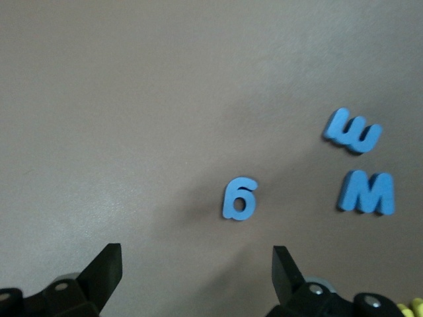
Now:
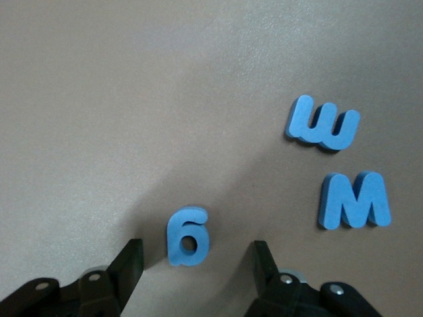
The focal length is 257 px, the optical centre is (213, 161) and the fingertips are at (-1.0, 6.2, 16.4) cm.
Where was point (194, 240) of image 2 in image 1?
[244, 202]
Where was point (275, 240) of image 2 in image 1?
[303, 213]
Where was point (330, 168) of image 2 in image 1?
[353, 165]
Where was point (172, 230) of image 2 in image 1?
[229, 191]
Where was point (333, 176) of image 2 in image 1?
[354, 171]
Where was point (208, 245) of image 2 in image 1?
[254, 207]
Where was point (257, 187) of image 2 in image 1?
[296, 171]
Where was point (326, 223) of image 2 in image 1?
[344, 205]
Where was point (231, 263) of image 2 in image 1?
[267, 226]
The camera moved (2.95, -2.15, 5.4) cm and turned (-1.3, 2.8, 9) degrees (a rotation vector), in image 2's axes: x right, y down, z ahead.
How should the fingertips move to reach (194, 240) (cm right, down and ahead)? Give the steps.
Same point in image 1: (244, 202)
Lens distortion: small
Corrected for the turn = (244, 202) rotated by (1.3, -2.8, -9) degrees = (237, 192)
Parallax in y = 192 - 240 = -48 px
Pixels from centre = 192 - 161 = 31 px
Depth = (focal length · move down - pixels from centre · move ahead) / parallax = (257 · (-2.15) - 31 · 5.4) / (-48) = (-552.55 - 167.4) / (-48) = -719.95 / (-48) = 15.0 cm
Right of the camera = (x - centre x) · depth / focal length = (194 - 213) · 15.0 / 257 = -1.1 cm
Down from the camera = (y - centre y) · depth / focal length = (240 - 161) · 15.0 / 257 = 4.6 cm
Offset = (right, down, depth) - fingertips = (-1.1, 4.6, 15.0) - (-1.0, 6.2, 16.4) = (-0.1, -1.6, -1.4) cm
Between the fingers? maybe
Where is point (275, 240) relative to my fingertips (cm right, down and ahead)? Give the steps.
Same point in image 1: (303, 213)
Lens distortion: small
Corrected for the turn = (303, 213) rotated by (1.3, -2.8, -9) degrees = (295, 193)
Parallax in y = 193 - 240 = -47 px
Pixels from centre = 193 - 161 = 32 px
Depth = (focal length · move down - pixels from centre · move ahead) / parallax = (257 · (-2.15) - 32 · 5.4) / (-47) = (-552.55 - 172.8) / (-47) = -725.35 / (-47) = 15.4 cm
Right of the camera = (x - centre x) · depth / focal length = (275 - 213) · 15.4 / 257 = 3.7 cm
Down from the camera = (y - centre y) · depth / focal length = (240 - 161) · 15.4 / 257 = 4.7 cm
Offset = (right, down, depth) - fingertips = (3.7, 4.7, 15.4) - (-1.0, 6.2, 16.4) = (4.7, -1.5, -1.0) cm
Between the fingers? maybe
